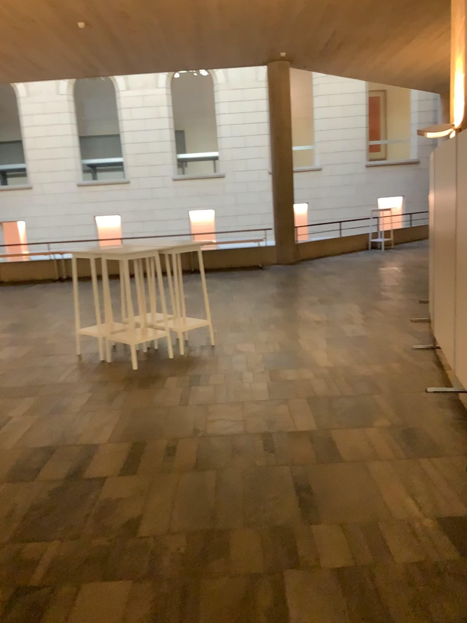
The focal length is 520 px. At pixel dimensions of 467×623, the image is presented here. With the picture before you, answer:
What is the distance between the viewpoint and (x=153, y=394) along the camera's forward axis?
436cm

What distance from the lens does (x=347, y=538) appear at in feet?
7.79

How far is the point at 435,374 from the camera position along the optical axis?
14.2 feet

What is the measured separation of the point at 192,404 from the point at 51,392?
1350mm

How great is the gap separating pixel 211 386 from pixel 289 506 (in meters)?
1.89

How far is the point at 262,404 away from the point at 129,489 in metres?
1.41

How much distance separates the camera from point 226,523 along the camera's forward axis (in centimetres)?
254

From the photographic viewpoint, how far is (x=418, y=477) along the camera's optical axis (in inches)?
112

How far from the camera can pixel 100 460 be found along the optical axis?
10.7 feet

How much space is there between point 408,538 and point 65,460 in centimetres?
208

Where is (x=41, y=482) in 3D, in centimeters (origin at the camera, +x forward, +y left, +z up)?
(304, 112, -104)

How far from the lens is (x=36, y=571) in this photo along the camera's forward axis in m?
2.28

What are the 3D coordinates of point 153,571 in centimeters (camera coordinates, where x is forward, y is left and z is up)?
(223, 34, -115)

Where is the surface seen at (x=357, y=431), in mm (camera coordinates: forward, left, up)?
(3457, -833, -839)

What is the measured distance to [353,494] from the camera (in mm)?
2725

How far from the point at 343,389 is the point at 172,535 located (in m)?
2.14

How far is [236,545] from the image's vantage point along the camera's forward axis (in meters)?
2.38
